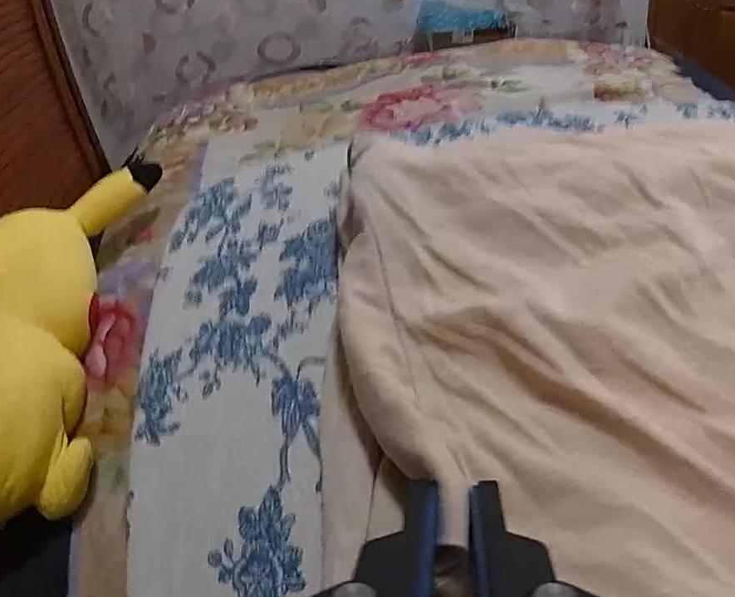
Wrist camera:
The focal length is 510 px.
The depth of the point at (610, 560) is 4.3 inches.
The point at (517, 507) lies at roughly 4.9 inches from the camera.
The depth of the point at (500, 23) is 65.7 inches.
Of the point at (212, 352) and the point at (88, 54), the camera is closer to the point at (212, 352).
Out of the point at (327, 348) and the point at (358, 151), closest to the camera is the point at (327, 348).
